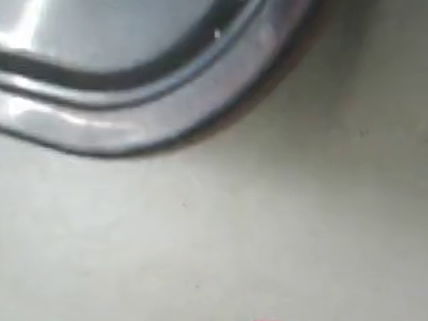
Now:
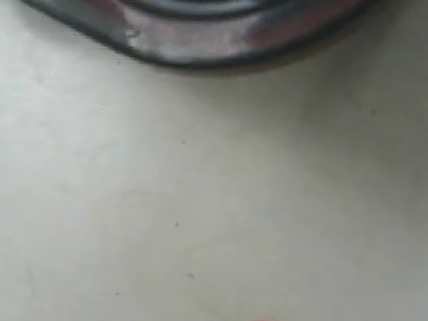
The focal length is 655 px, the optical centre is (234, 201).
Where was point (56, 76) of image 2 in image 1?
[57, 168]
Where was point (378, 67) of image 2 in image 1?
[357, 89]
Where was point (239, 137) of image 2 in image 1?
[239, 188]
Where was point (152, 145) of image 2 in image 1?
[158, 215]
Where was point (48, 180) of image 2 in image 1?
[69, 270]
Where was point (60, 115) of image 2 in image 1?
[68, 204]
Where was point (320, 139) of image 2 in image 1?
[317, 172]
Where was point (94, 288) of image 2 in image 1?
out of view
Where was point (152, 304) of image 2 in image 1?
out of view
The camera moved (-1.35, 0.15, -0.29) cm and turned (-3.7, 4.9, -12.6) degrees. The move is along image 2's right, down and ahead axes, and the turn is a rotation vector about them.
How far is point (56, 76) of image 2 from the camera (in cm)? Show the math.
Same point in image 1: (57, 168)
Lens distortion: small
With the camera's turn undone = (57, 168) rotated by (3.7, -4.9, 12.6) degrees = (11, 79)
Disparity in x = 11 - 56 = -45 px
Pixels from centre = 11 - 234 = -223 px
Depth = (focal length * move right - pixels from centre * move ahead) / disparity = (655 * (-1.35) - (-223) * (-0.29)) / (-45) = (-884.25 - 64.67) / (-45) = -948.92 / (-45) = 21.1 cm
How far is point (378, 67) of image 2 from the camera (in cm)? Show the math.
Same point in image 1: (357, 89)
Lens distortion: small
With the camera's turn undone = (357, 89) rotated by (3.7, -4.9, 12.6) degrees = (327, 71)
Disparity in x = 327 - 378 = -51 px
Pixels from centre = 327 - 234 = 93 px
Depth = (focal length * move right - pixels from centre * move ahead) / disparity = (655 * (-1.35) - 93 * (-0.29)) / (-51) = (-884.25 - (-26.97)) / (-51) = -857.28 / (-51) = 16.8 cm
